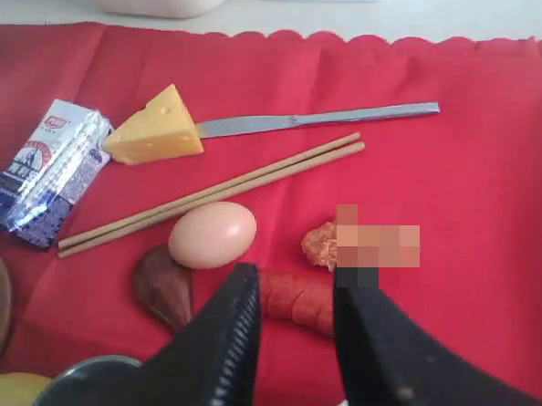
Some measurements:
Prompt: Could you estimate how far the sausage at 305,298 is from the camera?
Response: approximately 10.5in

Prompt: Determine the vertical component, in the gripper camera image, of the sausage at 305,298's offset from the gripper's pointing line.
Response: 3.6in down

Prompt: Determine the left-right offset of the sausage at 305,298 from the fingertips.
Response: 0.3in to the right

